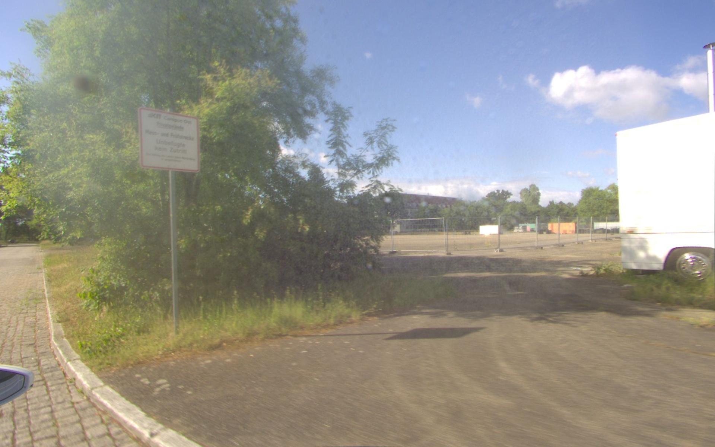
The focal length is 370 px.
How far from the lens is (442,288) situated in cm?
811

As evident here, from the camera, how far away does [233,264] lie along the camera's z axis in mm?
7351

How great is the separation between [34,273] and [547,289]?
19.4 metres

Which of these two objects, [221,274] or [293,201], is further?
[293,201]

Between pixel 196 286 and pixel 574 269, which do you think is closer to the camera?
pixel 196 286

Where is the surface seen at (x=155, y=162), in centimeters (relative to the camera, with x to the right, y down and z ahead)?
(-261, -84, 472)

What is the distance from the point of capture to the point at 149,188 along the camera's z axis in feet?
30.1

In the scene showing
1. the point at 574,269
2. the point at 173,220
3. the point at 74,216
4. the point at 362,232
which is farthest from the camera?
the point at 574,269

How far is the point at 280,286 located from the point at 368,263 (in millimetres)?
1919

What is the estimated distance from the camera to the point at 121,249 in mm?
8191

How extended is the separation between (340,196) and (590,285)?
6565 millimetres

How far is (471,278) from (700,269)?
201 inches

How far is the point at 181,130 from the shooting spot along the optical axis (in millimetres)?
4957

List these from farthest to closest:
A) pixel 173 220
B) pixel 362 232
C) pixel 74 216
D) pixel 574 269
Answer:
pixel 574 269 > pixel 362 232 > pixel 173 220 > pixel 74 216

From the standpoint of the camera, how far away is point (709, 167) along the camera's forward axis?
307 inches

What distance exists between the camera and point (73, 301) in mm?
7468

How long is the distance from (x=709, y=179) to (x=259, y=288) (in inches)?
379

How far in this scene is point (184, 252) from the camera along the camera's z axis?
618 centimetres

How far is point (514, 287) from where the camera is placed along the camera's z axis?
9067mm

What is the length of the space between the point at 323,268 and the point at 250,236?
1.71m

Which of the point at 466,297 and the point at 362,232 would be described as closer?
the point at 466,297

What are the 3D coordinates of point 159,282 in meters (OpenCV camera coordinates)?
(-3.23, 0.82, 5.94)

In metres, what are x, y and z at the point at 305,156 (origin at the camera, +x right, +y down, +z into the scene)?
(-1.20, -1.63, 8.35)
